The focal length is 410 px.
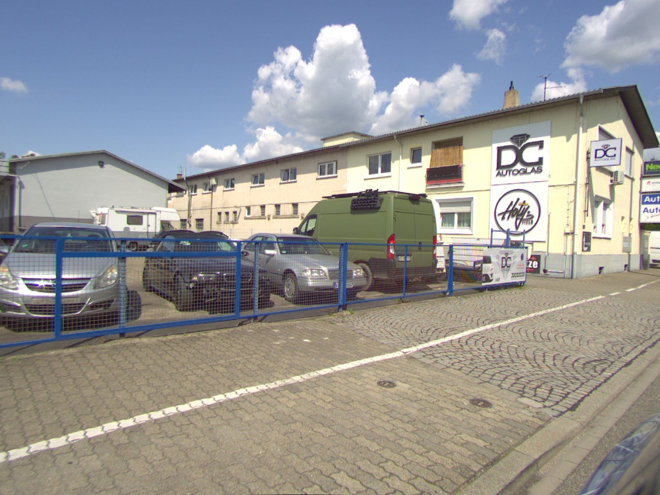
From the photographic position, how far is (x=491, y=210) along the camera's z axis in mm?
20135

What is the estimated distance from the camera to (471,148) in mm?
20829

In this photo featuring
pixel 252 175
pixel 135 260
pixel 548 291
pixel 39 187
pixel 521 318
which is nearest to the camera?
pixel 135 260

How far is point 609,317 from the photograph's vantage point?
8471 mm

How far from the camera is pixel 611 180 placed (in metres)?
19.9

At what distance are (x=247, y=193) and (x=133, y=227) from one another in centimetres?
1163

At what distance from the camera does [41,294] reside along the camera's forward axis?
497cm

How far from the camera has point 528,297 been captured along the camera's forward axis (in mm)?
10839

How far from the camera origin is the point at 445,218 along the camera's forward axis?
22421 millimetres

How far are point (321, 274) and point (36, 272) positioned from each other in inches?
193

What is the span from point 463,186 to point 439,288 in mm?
10627

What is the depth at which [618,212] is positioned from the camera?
68.9ft

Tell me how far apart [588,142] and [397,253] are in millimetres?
11976

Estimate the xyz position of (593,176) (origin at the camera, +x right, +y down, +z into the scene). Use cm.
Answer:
(1097, -287, 1799)

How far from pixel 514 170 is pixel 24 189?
30.5 metres

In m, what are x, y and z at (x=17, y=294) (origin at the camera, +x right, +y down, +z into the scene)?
(-3.83, 0.56, 4.75)

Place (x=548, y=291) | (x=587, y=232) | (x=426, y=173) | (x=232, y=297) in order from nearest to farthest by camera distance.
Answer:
(x=232, y=297) → (x=548, y=291) → (x=587, y=232) → (x=426, y=173)

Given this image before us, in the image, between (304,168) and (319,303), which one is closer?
(319,303)

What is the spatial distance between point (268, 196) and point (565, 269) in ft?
71.3

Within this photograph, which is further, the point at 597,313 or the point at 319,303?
the point at 597,313

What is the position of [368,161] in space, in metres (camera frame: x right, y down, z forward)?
(2.36, -5.15, 25.67)

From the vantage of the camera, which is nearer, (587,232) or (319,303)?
(319,303)

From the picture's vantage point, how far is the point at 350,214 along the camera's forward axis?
1131cm
